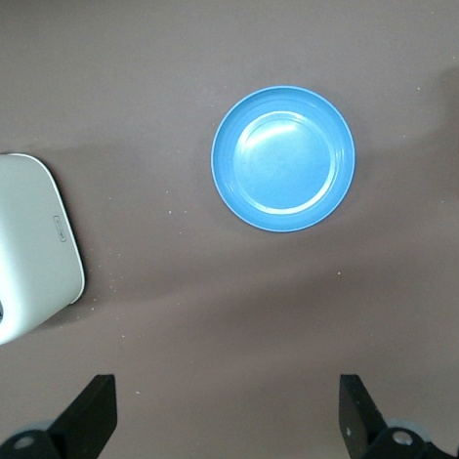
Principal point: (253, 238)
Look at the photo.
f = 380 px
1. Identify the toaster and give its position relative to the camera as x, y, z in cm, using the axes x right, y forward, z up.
(-27.1, 41.6, -1.2)
